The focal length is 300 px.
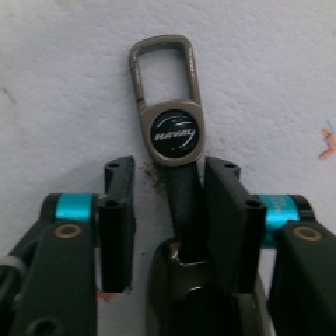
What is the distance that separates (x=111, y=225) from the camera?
0.069 meters

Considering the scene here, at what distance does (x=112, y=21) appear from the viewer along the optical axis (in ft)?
0.339

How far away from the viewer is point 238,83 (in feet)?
0.359

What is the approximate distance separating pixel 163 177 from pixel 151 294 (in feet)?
0.129

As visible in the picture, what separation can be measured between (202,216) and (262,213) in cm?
2.4

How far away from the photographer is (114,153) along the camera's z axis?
0.107 metres

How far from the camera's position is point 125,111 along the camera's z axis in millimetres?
106

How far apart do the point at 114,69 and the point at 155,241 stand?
0.064m

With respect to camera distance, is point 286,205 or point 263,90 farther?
point 263,90

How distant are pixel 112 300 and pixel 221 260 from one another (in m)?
0.054

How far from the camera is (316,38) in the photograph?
0.110 metres

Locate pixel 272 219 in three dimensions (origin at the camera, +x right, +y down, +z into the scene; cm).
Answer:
(2.5, 1.3, 7.7)

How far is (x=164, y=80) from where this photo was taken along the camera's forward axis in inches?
4.20

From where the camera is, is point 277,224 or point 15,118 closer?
point 277,224

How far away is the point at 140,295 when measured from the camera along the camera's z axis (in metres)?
0.114

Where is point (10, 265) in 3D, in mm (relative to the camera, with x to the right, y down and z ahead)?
(-34, 21, 63)
